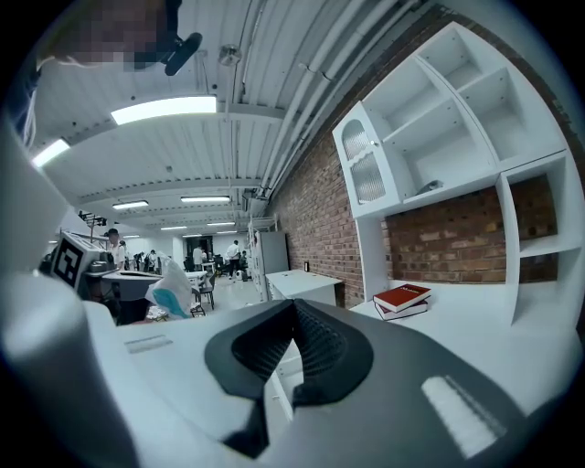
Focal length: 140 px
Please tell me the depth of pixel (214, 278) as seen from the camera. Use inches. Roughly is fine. 100 inches
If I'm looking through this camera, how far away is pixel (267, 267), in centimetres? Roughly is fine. 241 centimetres
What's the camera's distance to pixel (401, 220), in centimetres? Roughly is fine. 73 centimetres
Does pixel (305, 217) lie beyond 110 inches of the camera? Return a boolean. False
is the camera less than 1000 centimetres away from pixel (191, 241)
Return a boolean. True
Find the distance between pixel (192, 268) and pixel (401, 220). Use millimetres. 5075 millimetres
